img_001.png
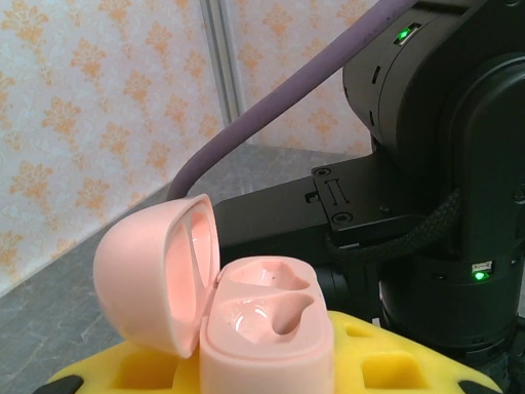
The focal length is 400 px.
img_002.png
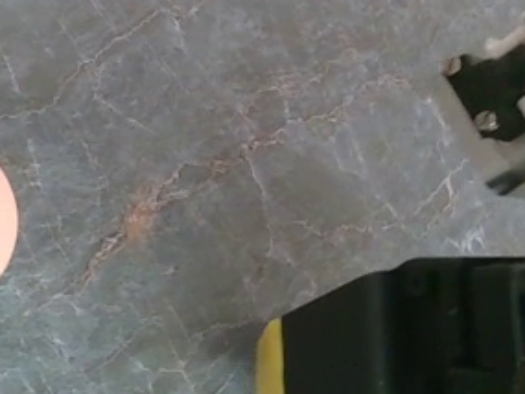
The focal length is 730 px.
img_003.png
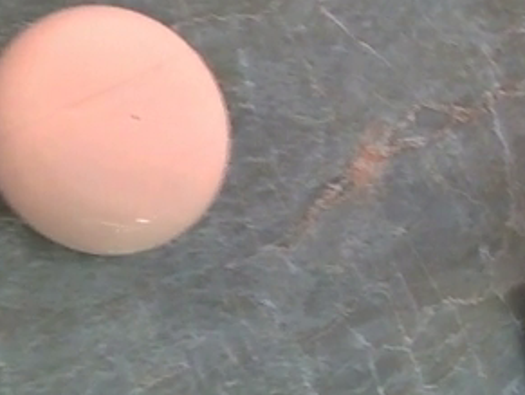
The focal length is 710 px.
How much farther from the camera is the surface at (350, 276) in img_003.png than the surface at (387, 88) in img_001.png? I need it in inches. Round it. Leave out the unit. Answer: 3
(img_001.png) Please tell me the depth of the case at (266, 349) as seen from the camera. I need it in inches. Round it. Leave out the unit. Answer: 2
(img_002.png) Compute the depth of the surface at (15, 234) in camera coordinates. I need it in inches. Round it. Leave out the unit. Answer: 8
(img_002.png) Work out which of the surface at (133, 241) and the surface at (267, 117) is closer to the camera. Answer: surface at (133, 241)
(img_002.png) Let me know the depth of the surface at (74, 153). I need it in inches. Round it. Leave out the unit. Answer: 9
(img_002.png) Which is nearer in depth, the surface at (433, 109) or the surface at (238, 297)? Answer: surface at (238, 297)
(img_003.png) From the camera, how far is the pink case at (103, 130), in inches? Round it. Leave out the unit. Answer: 5
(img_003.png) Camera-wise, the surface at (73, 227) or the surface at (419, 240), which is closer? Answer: surface at (73, 227)
